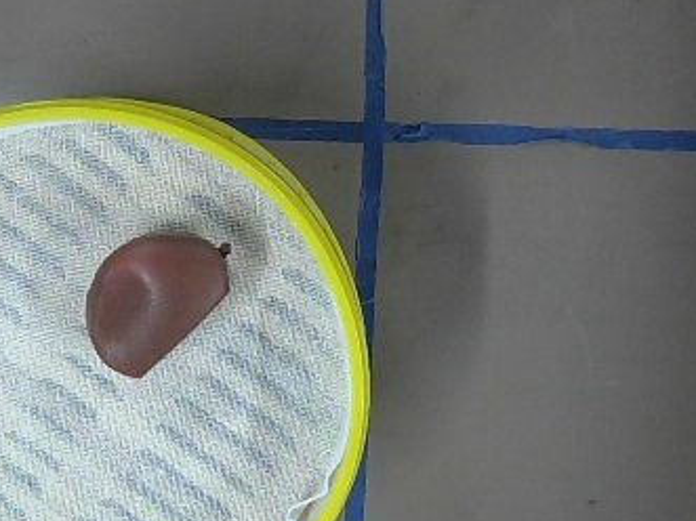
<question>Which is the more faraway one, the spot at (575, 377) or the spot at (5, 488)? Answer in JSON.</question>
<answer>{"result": "spot at (575, 377)"}</answer>
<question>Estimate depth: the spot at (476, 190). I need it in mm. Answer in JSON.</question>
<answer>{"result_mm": 484}</answer>
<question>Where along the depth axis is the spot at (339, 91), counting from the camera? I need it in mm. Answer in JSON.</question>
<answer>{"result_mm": 475}</answer>
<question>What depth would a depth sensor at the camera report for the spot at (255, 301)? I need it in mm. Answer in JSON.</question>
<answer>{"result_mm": 402}</answer>
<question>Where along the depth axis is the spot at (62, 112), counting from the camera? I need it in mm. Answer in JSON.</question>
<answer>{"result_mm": 357}</answer>
